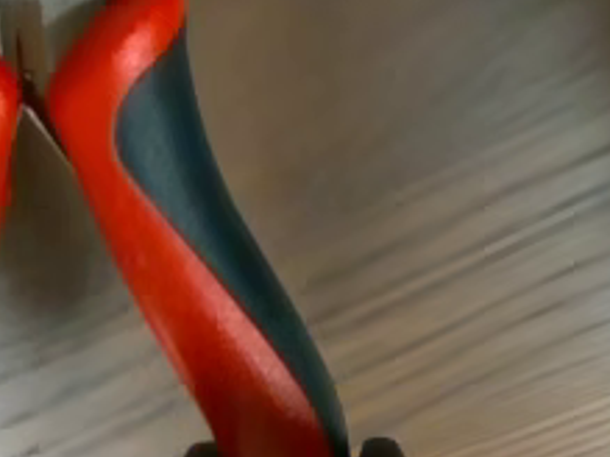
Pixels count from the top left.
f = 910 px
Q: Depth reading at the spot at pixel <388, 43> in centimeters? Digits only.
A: 10.0
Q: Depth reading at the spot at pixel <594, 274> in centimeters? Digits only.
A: 12.4
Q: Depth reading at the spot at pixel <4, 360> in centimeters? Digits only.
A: 11.5
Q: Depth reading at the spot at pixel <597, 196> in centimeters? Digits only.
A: 11.7
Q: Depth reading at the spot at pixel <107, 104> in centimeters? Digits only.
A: 7.0
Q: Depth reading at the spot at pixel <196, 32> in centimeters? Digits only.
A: 9.5
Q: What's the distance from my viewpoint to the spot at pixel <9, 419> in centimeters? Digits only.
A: 12.0
